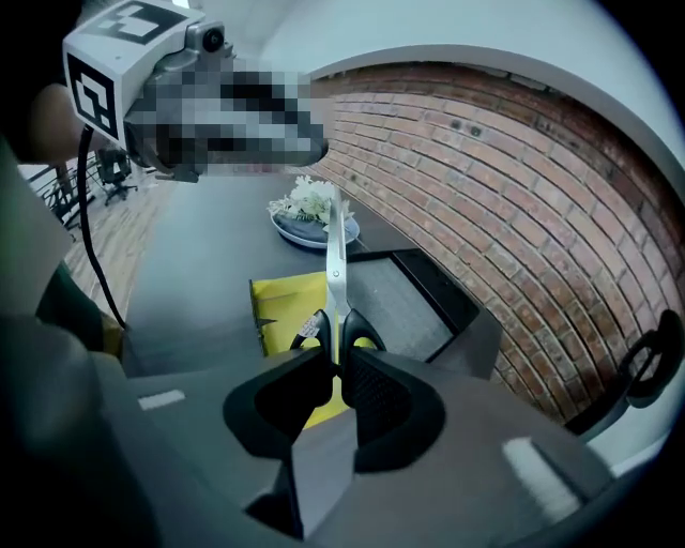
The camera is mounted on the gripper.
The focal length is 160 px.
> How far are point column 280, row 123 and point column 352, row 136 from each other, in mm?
883 mm
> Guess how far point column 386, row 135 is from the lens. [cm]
56.3 cm
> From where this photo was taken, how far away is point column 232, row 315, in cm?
22.1 cm
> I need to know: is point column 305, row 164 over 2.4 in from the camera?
Yes
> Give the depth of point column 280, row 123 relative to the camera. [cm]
8.1 cm
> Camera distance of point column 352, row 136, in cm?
71.2 cm
